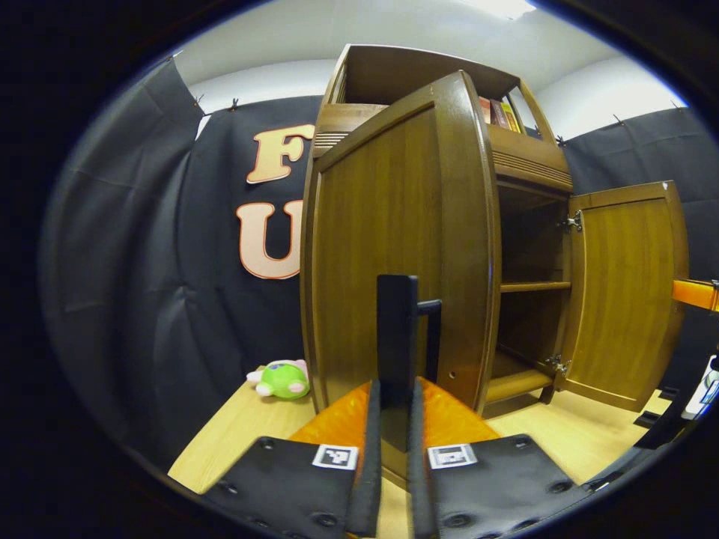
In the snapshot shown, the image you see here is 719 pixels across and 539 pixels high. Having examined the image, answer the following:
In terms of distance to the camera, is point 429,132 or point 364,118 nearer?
point 429,132

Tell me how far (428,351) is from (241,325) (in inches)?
35.07

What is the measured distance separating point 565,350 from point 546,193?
41.0 centimetres

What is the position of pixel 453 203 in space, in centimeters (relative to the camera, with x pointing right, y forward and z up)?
(6.0, 14.1, 4.9)

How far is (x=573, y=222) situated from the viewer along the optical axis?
1.141 feet

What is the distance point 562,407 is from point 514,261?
1.648ft

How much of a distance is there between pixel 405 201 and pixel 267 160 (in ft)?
2.864

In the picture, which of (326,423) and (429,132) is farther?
(429,132)

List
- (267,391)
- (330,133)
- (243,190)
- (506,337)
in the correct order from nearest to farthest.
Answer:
(330,133)
(267,391)
(506,337)
(243,190)

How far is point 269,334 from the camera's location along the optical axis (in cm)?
86.8

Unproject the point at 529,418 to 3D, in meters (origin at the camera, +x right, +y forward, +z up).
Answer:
(0.379, 0.345, -0.399)

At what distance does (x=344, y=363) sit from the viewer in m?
0.288

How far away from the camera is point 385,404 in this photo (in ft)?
0.388

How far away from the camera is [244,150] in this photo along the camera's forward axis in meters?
0.823

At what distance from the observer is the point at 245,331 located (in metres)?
0.857

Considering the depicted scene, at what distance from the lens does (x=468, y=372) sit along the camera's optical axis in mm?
125

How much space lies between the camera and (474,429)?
6.9cm

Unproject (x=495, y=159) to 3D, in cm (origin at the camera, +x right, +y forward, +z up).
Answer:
(24.4, 35.0, 23.7)

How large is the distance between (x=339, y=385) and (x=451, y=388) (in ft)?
0.728

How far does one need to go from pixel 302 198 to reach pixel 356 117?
505 millimetres

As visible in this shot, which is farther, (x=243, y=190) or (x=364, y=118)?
(x=243, y=190)

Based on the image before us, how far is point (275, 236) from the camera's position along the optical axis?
2.678 feet

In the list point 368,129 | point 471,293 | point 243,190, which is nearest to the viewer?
point 471,293
